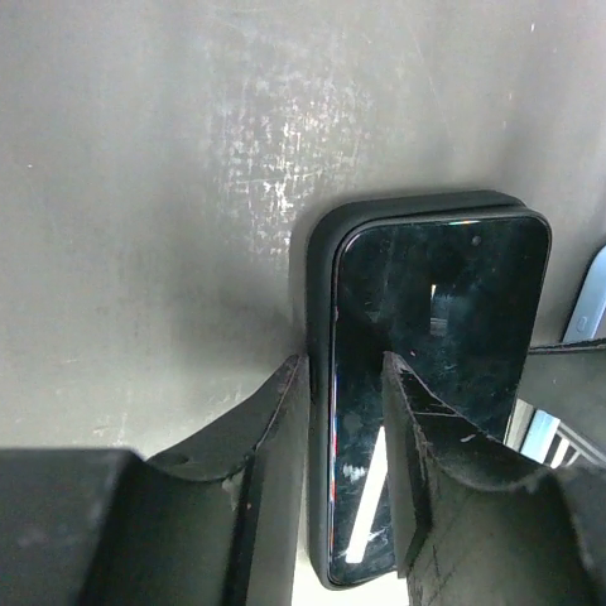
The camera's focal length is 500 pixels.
- axial distance tip to the black phone seen at (426, 278): 1.5 cm.
- lateral correction for the black phone seen at (426, 278): Right: 2.3 cm.
